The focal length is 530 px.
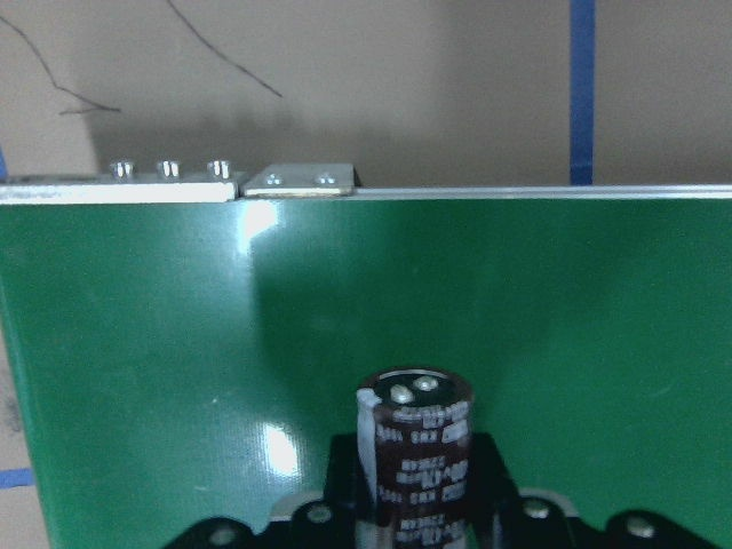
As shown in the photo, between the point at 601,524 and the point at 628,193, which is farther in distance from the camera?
the point at 601,524

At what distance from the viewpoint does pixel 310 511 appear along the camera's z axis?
113 millimetres

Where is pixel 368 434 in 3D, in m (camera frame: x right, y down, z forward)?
(-0.001, 0.040, 0.132)

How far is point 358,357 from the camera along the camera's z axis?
0.560 ft

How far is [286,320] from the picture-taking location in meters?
0.167

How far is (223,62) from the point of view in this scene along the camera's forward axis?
0.692ft

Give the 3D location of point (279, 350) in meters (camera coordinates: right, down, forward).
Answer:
(-0.029, 0.025, 0.169)

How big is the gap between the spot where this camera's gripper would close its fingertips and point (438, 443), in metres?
0.038

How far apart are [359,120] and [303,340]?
0.099m

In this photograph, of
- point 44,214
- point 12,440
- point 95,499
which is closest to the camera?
point 44,214

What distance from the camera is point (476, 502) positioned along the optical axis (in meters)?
0.136

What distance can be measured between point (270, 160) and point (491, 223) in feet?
0.345

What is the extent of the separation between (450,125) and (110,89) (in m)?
0.139

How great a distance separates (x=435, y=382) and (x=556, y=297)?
0.054 meters

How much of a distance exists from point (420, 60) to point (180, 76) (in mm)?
97

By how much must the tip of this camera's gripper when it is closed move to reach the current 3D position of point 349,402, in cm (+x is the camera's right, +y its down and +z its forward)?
(-1.9, -1.6, 1.4)

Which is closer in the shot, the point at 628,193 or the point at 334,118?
the point at 628,193

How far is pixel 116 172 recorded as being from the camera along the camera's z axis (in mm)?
159

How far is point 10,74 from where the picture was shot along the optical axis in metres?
0.210

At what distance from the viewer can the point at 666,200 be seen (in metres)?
0.159

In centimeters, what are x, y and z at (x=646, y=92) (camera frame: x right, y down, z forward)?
(11.4, -7.5, 21.8)

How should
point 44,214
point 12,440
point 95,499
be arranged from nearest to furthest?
point 44,214, point 95,499, point 12,440

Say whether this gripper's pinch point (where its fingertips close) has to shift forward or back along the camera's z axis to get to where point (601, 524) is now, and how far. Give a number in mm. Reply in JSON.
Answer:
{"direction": "forward", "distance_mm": 28}

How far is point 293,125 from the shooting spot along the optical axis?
21.8 centimetres

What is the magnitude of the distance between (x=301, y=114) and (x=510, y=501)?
0.164m

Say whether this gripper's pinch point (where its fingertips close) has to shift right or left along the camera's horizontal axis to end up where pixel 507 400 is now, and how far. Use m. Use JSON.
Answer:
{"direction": "right", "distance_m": 0.033}

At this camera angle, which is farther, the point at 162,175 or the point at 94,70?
the point at 94,70
